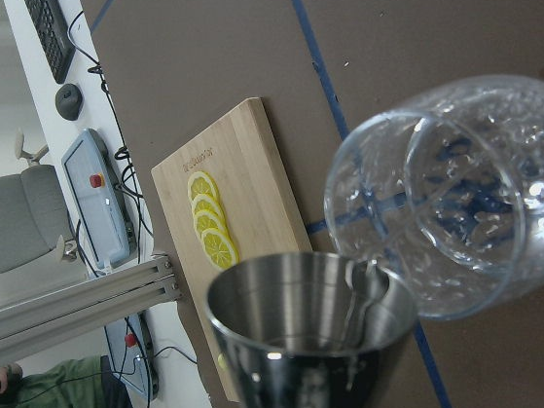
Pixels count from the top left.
Q1. The point at (135, 285) is how far from the camera?
A. 31.0 cm
B. 15.3 cm
C. 62.7 cm
D. 7.6 cm
A1. C

Q2. The point at (543, 72) is how far from the camera?
A. 15.2 cm
B. 48.7 cm
C. 27.2 cm
D. 8.5 cm
A2. C

Q3. The point at (212, 90) is how far from the camera?
A. 51.3 cm
B. 84.7 cm
A3. A

Q4. The point at (67, 392) is how far from the camera?
A. 204.2 cm
B. 142.5 cm
A4. B

